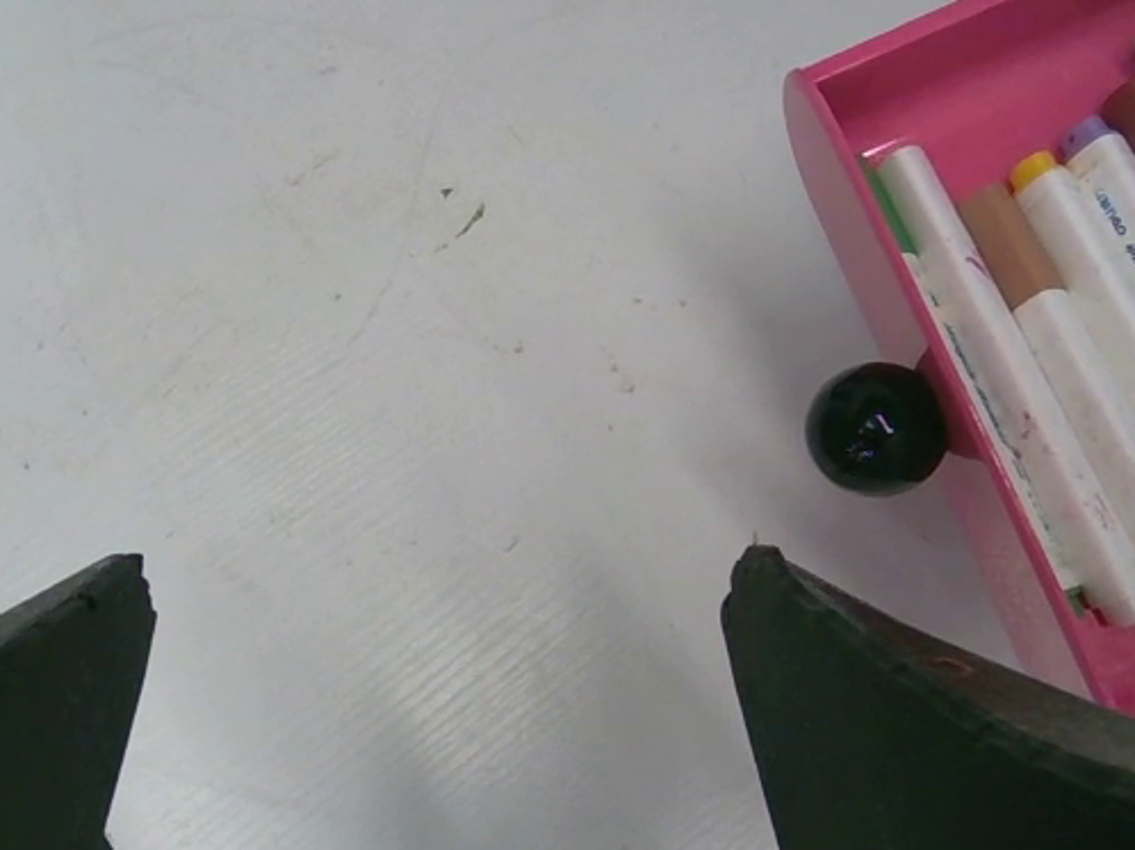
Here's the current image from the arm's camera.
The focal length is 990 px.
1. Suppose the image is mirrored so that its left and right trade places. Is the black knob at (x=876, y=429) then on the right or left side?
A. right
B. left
B
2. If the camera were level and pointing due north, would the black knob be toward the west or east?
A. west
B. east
B
